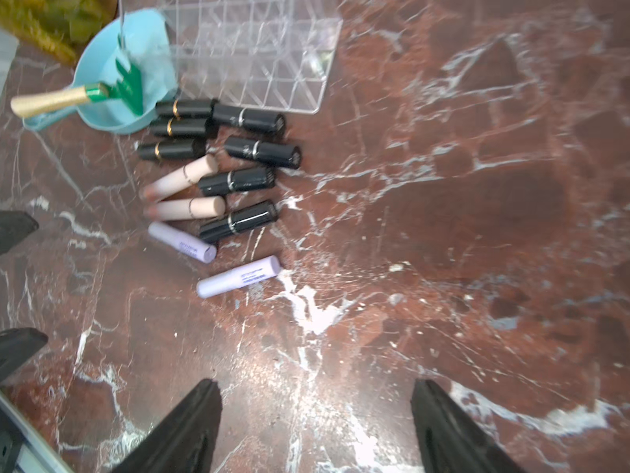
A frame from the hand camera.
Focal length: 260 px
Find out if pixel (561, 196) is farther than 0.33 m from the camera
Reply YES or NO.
NO
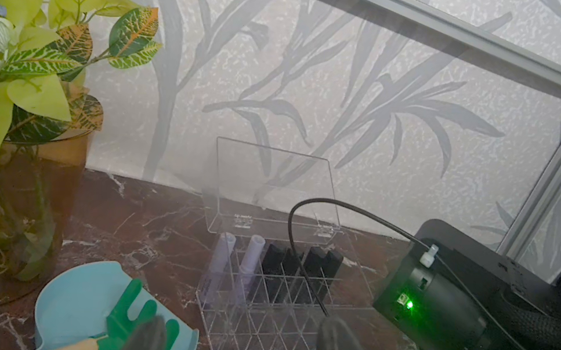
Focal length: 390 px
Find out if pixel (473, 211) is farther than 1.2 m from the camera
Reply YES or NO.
NO
